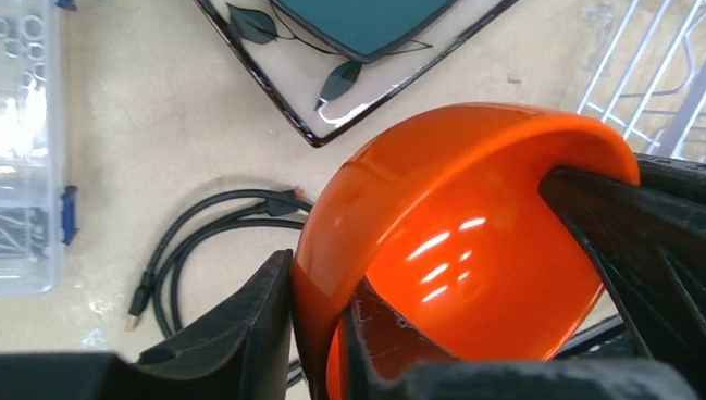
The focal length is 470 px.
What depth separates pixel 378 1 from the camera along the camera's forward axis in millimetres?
242

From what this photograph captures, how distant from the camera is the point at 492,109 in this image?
12.0 cm

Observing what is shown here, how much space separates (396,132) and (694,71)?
407mm

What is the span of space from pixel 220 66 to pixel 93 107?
0.08 meters

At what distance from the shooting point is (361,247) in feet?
0.33

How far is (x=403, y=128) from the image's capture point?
0.12 meters

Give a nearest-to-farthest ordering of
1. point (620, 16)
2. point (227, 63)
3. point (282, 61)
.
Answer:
point (282, 61) → point (227, 63) → point (620, 16)

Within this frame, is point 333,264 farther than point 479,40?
No

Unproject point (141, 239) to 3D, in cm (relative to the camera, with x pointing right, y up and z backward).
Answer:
(-13.4, -2.5, -29.3)

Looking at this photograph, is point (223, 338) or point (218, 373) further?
point (223, 338)

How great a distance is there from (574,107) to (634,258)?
0.27 metres

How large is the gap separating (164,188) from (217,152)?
0.128ft

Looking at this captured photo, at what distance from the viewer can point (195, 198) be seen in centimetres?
29.7

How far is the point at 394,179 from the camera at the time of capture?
4.16 inches

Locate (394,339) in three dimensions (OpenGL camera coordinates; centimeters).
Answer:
(0.7, -2.4, -8.1)

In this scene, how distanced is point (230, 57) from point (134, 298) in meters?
0.16

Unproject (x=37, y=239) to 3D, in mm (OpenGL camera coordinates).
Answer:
(-161, -20, -234)

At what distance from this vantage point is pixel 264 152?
303 millimetres

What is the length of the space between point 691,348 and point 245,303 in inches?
4.88

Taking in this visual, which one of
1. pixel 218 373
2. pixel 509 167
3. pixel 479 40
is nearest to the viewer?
pixel 218 373

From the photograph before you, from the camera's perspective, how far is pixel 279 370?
98mm

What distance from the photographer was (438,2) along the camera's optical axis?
0.830ft

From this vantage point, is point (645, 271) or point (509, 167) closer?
point (645, 271)
